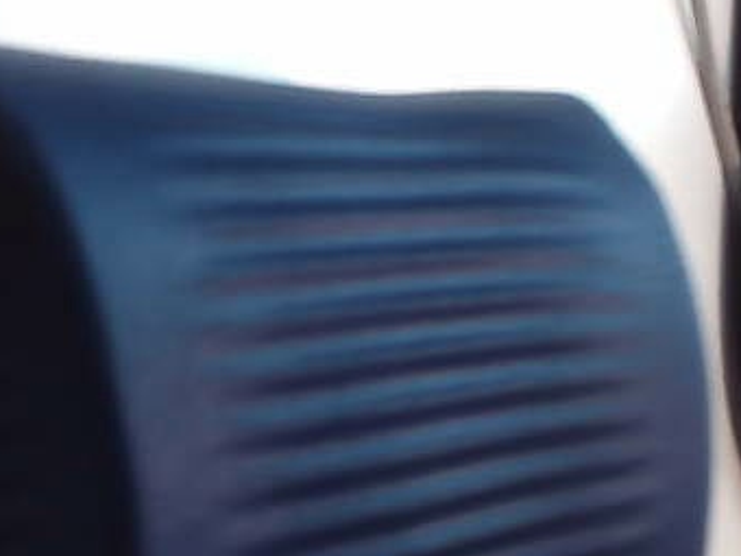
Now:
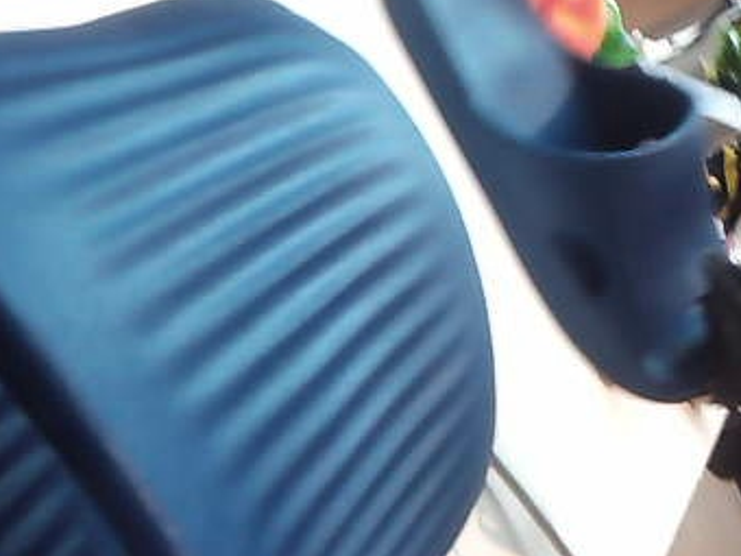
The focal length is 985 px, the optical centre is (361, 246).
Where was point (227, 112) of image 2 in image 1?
moved
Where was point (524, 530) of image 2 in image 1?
out of view
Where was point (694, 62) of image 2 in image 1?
out of view
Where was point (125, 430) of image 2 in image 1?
moved
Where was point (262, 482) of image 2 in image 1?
moved
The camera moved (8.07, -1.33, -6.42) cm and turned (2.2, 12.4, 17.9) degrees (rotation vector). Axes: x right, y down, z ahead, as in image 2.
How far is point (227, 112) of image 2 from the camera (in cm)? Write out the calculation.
Same point in image 1: it moved, so can't triangulate
Estimated depth ≈ 11.7 cm
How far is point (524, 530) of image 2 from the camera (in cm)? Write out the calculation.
Same point in image 1: out of view, so can't triangulate
Estimated depth ≈ 59.9 cm
